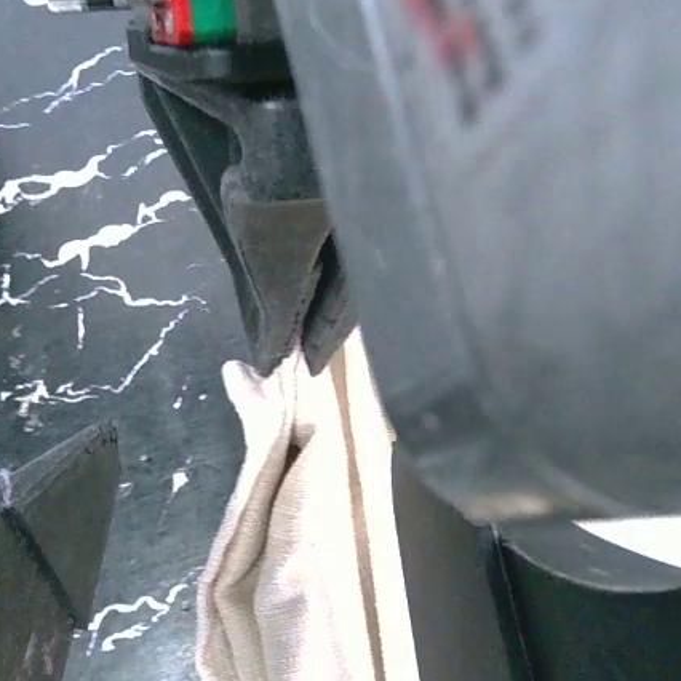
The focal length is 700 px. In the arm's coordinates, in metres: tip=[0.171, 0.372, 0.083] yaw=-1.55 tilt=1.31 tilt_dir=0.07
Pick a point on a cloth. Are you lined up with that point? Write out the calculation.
Cloth: pixel (306, 654)
Spot straight below the gripper: (271, 472)
Error right in the picture ≈ 0.005 m
Error up in the picture ≈ -0.041 m
Picture right, in the arm's axes = (cos(yaw), sin(yaw)) = (cos(-1.55), sin(-1.55)) = (0.021, -1.000)
Picture up, in the arm's axes = (-sin(yaw), cos(yaw)) = (1.000, 0.021)
Move = error right * picture right + error up * picture up = 0.005 * (0.021, -1.000) + (-0.041) * (1.000, 0.021) = (-0.041, -0.006) m
New position = tip + move = (0.171, 0.372) + (-0.041, -0.006) = (0.130, 0.366) m
Distance to move = sqrt((-0.041)^2 + (-0.006)^2) = 0.041 m
Lined up (within 0.02 m)? 0.041 >= 0.02, so no
